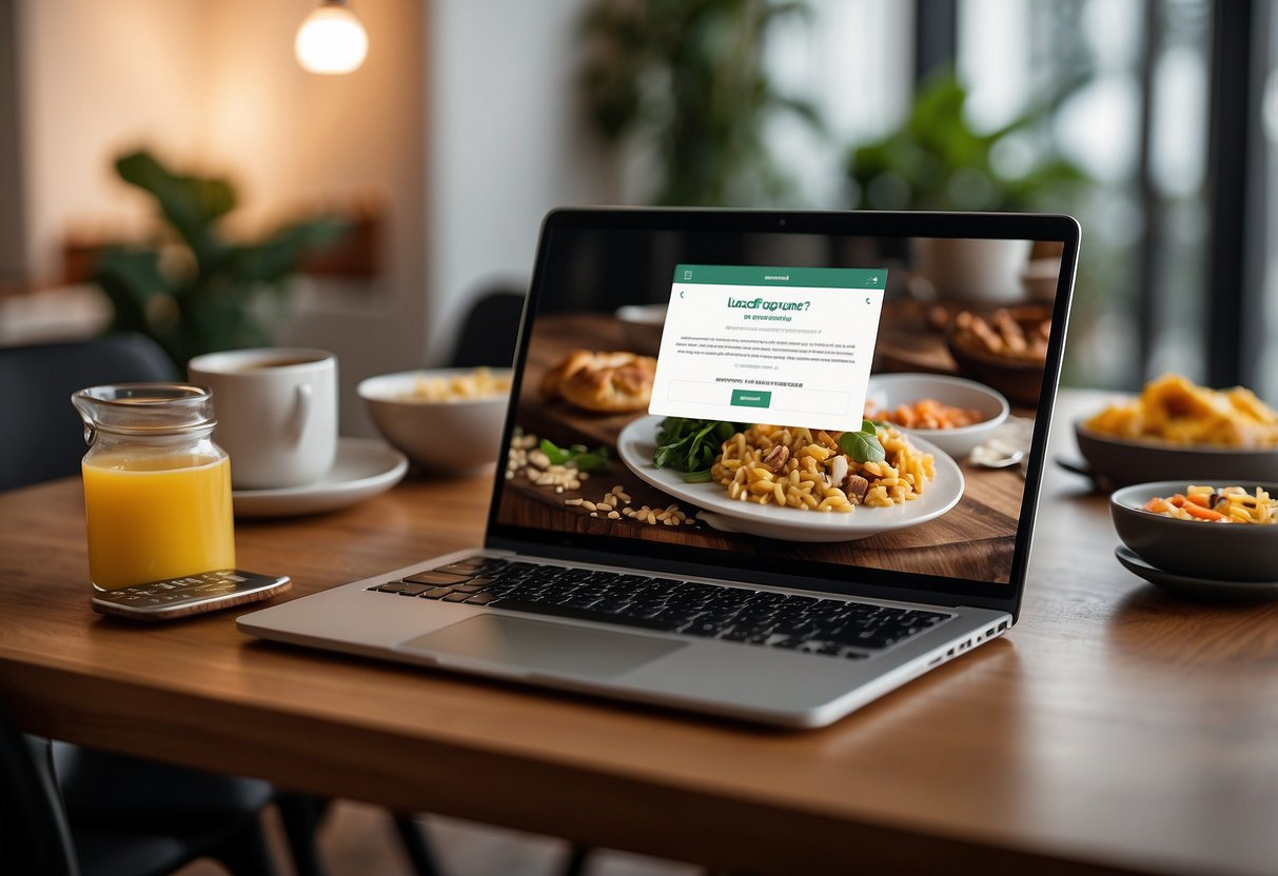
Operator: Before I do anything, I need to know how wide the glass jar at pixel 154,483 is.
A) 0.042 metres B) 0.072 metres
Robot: B
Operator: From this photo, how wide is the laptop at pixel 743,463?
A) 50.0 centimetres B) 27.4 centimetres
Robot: B
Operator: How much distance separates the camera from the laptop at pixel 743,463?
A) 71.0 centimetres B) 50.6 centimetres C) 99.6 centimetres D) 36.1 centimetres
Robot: C
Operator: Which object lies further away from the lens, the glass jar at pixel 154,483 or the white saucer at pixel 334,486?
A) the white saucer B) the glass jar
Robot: A
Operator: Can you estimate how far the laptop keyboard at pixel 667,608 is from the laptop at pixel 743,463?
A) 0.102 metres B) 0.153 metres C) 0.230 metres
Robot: A
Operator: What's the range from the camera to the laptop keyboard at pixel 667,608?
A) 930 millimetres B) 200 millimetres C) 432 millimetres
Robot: A
